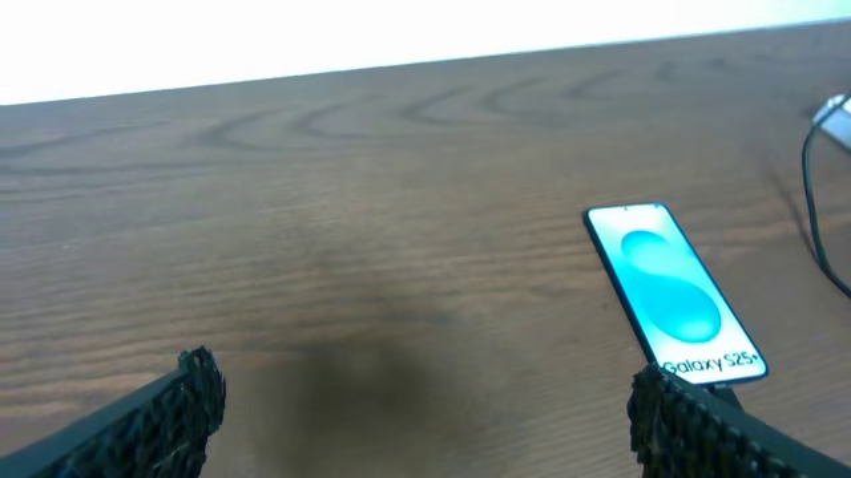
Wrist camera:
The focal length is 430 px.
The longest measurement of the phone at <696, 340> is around 15 cm.
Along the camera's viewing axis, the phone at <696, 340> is 29 cm out.
